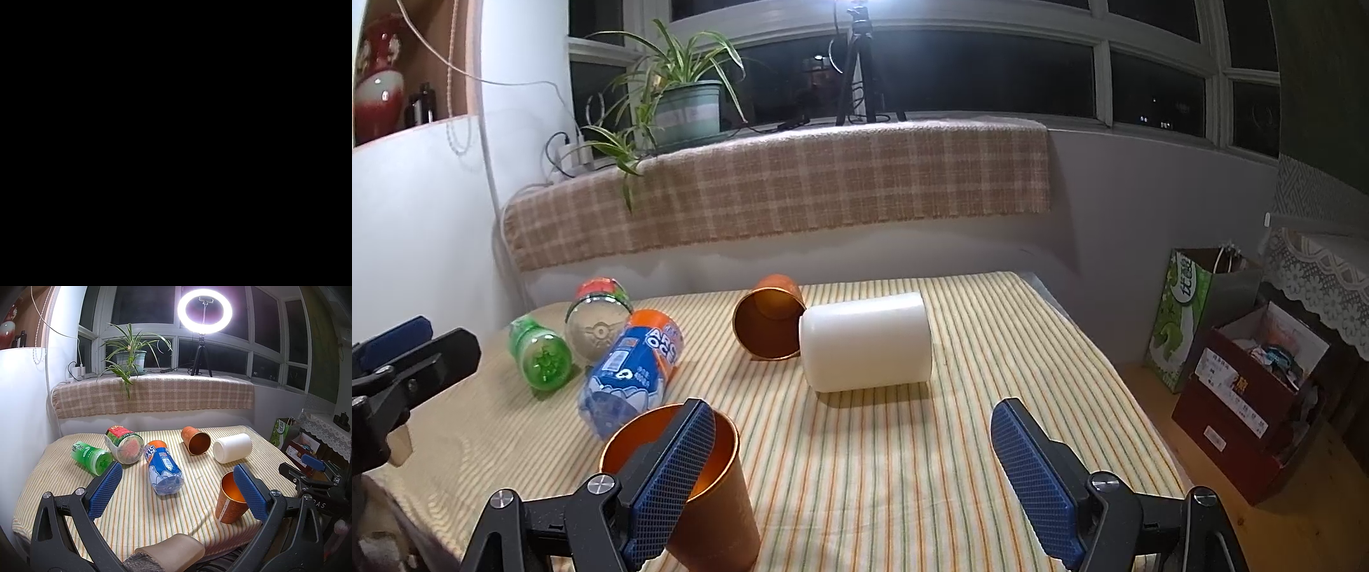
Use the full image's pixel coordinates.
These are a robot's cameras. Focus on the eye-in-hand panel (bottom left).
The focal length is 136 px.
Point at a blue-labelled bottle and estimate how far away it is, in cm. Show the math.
Location: (164, 466)
Edge pixels: (148, 475), (174, 461)
Apparent size = √((174 - 148)² + (475 - 461)²) = 30 px
True size ≈ 5.7 cm
Depth = focal length · true size / apparent size = 136 · 5.7 / 30 = 25.8 cm
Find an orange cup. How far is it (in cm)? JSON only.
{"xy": [230, 500], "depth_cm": 15.5}
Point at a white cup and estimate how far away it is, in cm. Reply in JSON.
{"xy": [232, 447], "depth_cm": 31.3}
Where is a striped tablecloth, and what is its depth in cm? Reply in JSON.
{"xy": [136, 508], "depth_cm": 21.1}
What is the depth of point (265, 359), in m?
1.29
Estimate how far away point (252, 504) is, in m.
0.07
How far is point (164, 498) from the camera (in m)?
0.24
